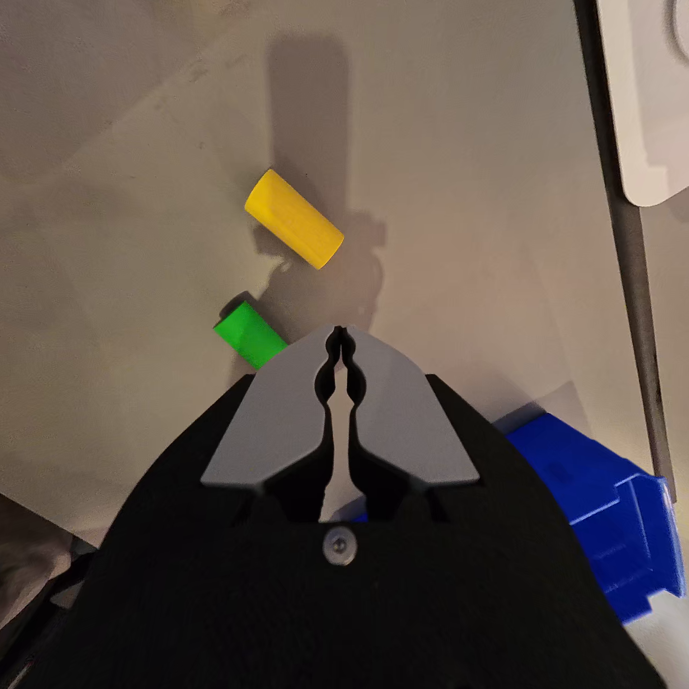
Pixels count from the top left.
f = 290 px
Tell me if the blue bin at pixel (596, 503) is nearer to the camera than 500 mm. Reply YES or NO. YES.
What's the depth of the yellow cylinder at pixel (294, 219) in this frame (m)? Approx. 0.180 m.
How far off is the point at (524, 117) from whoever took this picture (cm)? Approx. 20.1 cm.
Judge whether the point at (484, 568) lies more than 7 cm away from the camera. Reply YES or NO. NO.
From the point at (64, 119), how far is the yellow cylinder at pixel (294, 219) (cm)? Approx. 14.5 cm.
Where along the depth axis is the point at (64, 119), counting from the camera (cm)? Approx. 17.0 cm.
